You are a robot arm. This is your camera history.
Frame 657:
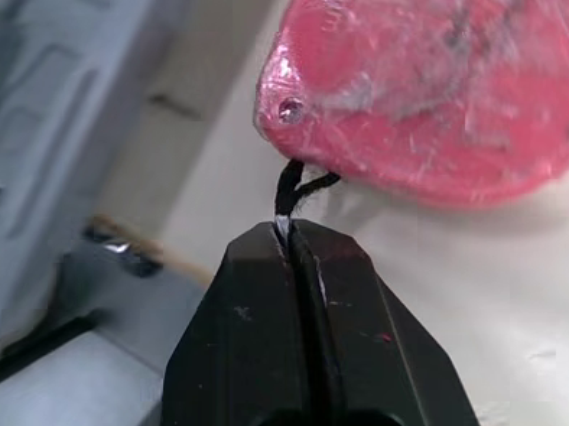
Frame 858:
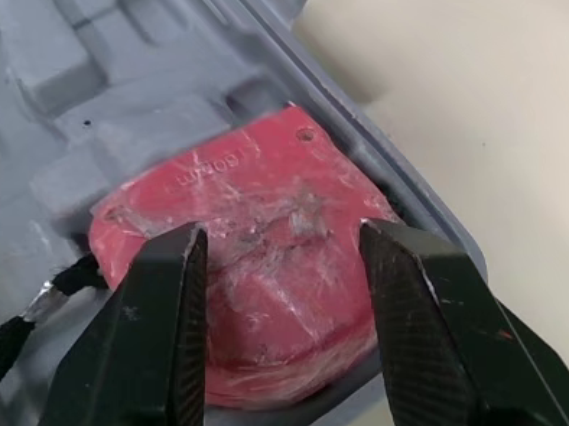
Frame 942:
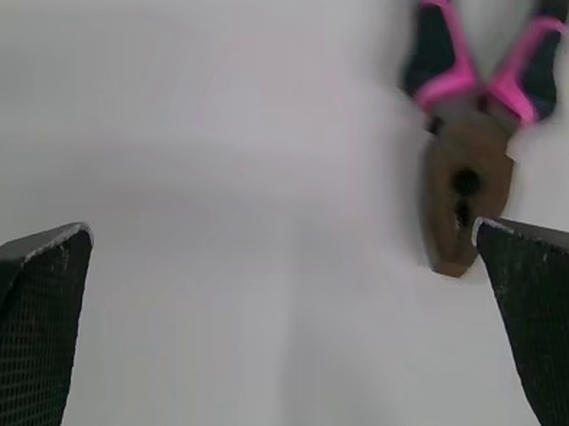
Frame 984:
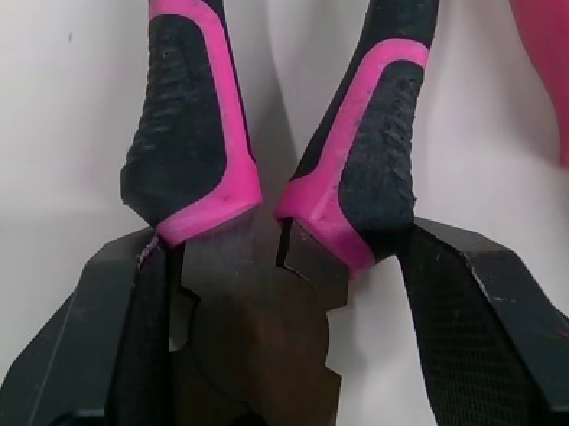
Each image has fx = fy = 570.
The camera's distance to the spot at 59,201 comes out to 10.1 cm.
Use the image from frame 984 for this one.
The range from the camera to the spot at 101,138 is 10.5 cm.
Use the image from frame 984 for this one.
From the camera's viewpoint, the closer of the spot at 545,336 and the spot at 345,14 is the spot at 545,336.
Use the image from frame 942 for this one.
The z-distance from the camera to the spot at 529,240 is 8.9 cm.
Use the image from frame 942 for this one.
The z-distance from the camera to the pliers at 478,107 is 17.6 cm.
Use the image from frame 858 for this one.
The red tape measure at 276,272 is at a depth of 10.5 cm.
